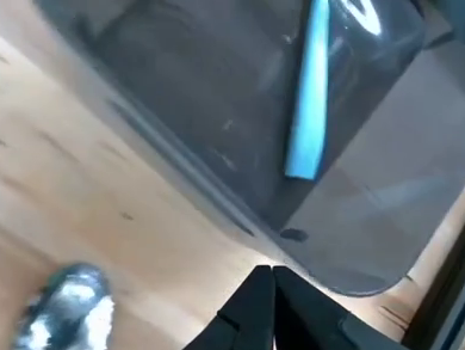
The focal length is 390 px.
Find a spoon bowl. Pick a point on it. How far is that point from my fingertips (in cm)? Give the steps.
Where the fingertips would meet: at (277, 282), depth ≈ 10.9 cm
Spoon bowl: at (68, 315), depth ≈ 15.8 cm
Ahead = object depth − fingertip depth = 15.8 − 10.9 = 4.9 cm
Right of the fingertips ≈ -8.1 cm
Down from the fingertips ≈ 2.2 cm
Total distance = √(ahead² + right² + down²) = √(4.9² + (-8.1)² + 2.2²) = 9.7 cm
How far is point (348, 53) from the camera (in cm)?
20.6
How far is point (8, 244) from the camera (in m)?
0.154
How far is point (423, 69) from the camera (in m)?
0.218
